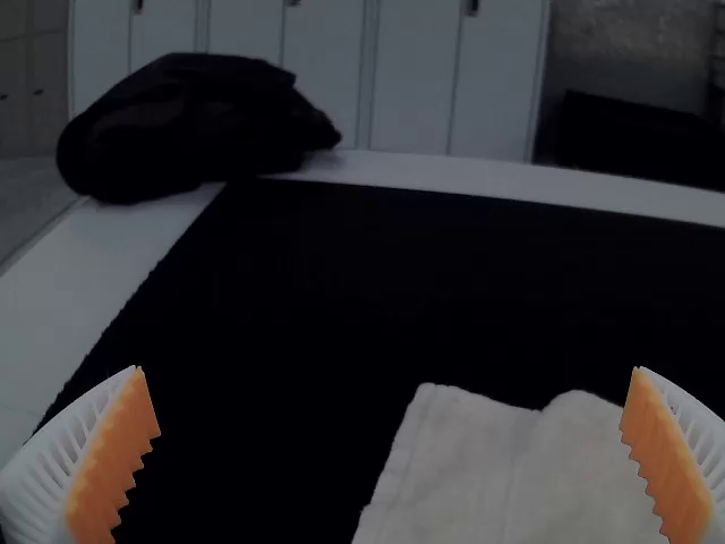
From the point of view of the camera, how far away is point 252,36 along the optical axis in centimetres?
320.8

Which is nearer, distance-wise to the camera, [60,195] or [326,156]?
[326,156]

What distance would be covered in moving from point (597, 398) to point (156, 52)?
3534mm

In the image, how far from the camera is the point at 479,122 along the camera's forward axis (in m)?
3.416

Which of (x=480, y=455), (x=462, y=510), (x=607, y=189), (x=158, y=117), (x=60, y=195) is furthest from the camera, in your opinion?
(x=60, y=195)

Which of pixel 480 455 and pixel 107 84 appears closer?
pixel 480 455

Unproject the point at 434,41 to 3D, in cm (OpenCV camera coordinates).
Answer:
(21.5, -132.7, 320.1)

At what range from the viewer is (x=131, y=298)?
1.791 ft

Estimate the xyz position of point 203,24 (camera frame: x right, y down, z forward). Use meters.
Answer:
(-1.110, -1.496, 3.168)

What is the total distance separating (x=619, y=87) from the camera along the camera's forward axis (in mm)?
3733

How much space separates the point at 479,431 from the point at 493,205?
1.574 ft

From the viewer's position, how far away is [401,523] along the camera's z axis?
0.334 m

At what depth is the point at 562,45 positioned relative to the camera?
3624mm

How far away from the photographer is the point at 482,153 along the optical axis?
137.98 inches

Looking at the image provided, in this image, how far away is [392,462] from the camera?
0.384 metres

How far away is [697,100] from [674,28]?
0.542m

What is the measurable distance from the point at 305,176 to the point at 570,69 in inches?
128.89

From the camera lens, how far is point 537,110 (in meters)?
3.369

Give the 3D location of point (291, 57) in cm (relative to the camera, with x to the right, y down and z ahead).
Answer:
(-58.2, -126.9, 326.8)

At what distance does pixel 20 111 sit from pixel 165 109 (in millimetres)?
3645

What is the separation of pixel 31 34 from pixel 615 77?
156.14 inches

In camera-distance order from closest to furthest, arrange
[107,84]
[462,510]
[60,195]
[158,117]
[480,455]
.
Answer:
[462,510]
[480,455]
[158,117]
[60,195]
[107,84]

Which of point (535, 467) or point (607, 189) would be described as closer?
point (535, 467)
